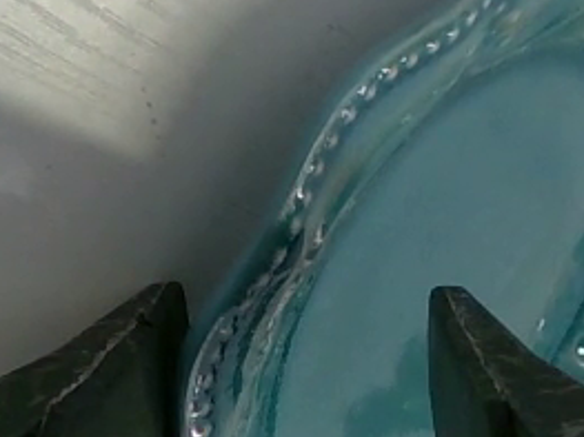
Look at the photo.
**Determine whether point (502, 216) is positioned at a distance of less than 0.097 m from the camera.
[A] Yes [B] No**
B

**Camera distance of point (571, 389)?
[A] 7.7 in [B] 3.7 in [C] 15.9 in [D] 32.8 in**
B

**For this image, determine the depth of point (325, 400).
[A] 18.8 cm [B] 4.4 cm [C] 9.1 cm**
A

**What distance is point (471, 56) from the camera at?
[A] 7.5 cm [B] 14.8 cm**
B

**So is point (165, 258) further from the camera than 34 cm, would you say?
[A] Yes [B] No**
B

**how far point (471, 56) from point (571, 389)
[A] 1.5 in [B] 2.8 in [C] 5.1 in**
B

